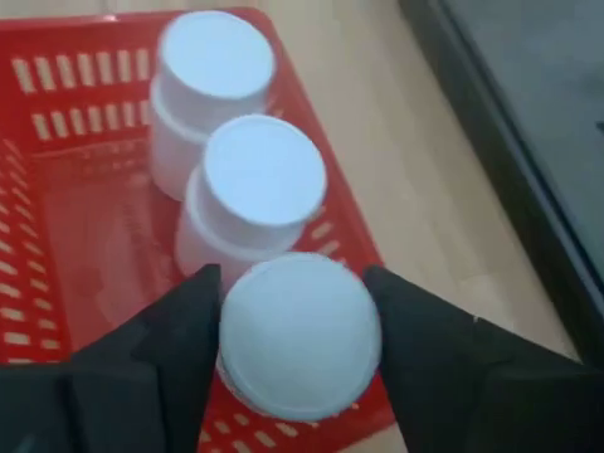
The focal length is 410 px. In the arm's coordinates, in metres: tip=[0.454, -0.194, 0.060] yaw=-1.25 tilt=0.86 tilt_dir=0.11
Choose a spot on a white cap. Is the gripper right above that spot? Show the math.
White cap: at (300, 321)
Where the gripper would land: (290, 295)
Gap right in the image ≈ -0.004 m
Gap up in the image ≈ -0.012 m
Image right, in the arm's axes = (cos(yaw), sin(yaw)) = (cos(-1.25), sin(-1.25)) = (0.315, -0.949)
Image up, in the arm's axes = (-sin(yaw), cos(yaw)) = (0.949, 0.315)
Move = gap right × image right + gap up × image up = -0.004 × (0.315, -0.949) + (-0.012) × (0.949, 0.315) = (-0.013, 0.000) m
Target = tip + move = (0.454, -0.194) + (-0.013, 0.000) = (0.441, -0.194) m
Length of the move = √((-0.013)² + 0.000²) = 0.013 m
Lined up (within 0.02 m)? 0.013 < 0.02, so yes
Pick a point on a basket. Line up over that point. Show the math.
Basket: at (66, 218)
Where the gripper would land: (290, 295)
Gap right in the image ≈ -0.075 m
Gap up in the image ≈ 0.045 m
Image right, in the arm's axes = (cos(yaw), sin(yaw)) = (cos(-1.25), sin(-1.25)) = (0.315, -0.949)
Image up, in the arm's axes = (-sin(yaw), cos(yaw)) = (0.949, 0.315)
Move = gap right × image right + gap up × image up = -0.075 × (0.315, -0.949) + 0.045 × (0.949, 0.315) = (0.019, 0.085) m
Target = tip + move = (0.454, -0.194) + (0.019, 0.085) = (0.473, -0.109) m
Length of the move = √(0.019² + 0.085²) = 0.087 m
Lined up to begin with (within 0.02 m)? 0.087 ≥ 0.02, so no
